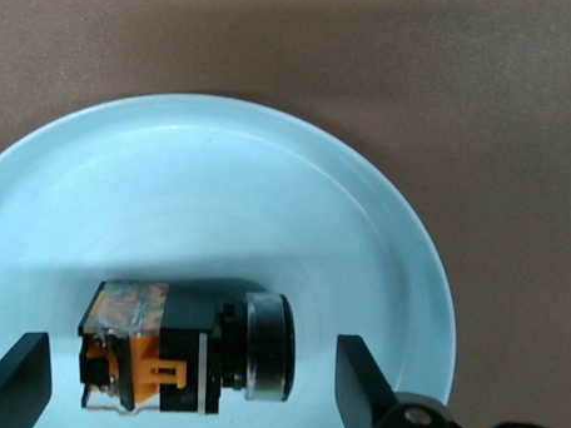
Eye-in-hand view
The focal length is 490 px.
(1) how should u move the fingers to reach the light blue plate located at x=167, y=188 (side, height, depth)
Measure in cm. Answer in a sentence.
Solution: The hand-frame displacement from the fingertips to the light blue plate is 0.9 cm to the left, 5.8 cm up and 0.8 cm forward.
